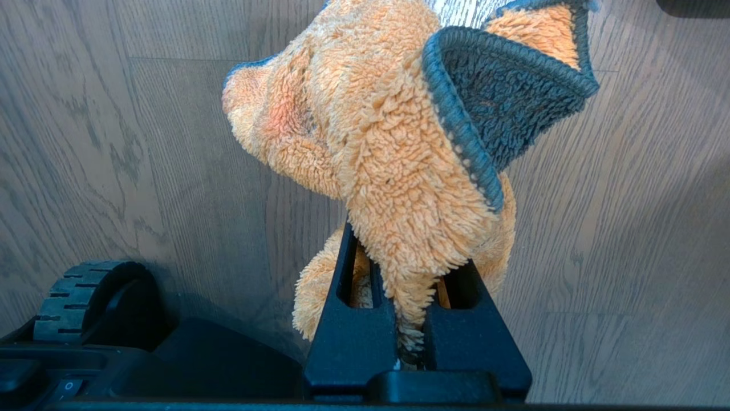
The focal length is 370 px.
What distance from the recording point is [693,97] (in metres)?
0.352

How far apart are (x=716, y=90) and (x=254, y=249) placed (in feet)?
1.718

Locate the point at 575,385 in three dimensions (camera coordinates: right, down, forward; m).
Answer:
(0.302, 0.252, 0.518)

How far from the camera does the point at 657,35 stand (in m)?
0.333

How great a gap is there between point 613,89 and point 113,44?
0.505 metres

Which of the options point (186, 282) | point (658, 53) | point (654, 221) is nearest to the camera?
point (658, 53)

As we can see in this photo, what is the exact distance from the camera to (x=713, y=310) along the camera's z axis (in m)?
0.453

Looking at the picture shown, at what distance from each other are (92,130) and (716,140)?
2.197 ft

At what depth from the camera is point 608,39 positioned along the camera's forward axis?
1.105 ft

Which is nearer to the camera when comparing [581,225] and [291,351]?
[581,225]

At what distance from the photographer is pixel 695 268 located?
42.9 centimetres

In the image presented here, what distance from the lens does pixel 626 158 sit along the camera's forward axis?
1.247 ft

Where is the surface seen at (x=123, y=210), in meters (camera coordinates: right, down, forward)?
(-0.301, 0.001, 0.453)

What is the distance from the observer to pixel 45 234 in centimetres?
47.4

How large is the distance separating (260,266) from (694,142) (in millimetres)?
509

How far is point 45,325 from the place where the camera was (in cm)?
37.4

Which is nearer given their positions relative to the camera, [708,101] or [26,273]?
[708,101]

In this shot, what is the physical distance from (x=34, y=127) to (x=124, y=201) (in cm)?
12.1

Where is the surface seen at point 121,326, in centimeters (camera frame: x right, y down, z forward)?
(-28.4, 13.6, 42.4)

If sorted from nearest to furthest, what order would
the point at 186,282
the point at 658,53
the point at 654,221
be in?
the point at 658,53, the point at 654,221, the point at 186,282

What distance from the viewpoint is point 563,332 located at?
48.0cm

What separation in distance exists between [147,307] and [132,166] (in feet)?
0.611

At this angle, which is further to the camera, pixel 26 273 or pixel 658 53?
pixel 26 273
